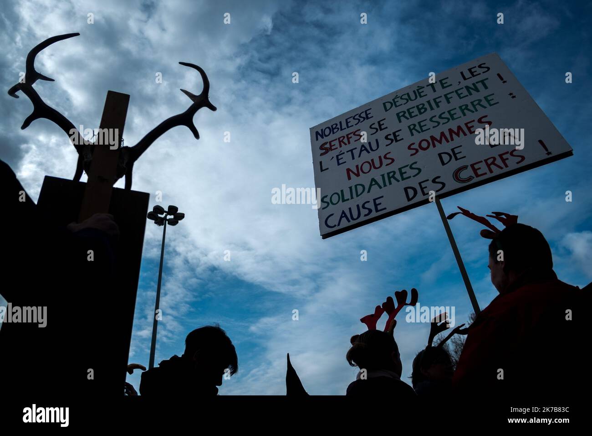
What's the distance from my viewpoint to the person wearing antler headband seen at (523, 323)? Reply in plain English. The camera is 1.35 metres from the person wearing antler headband seen at (523, 323).
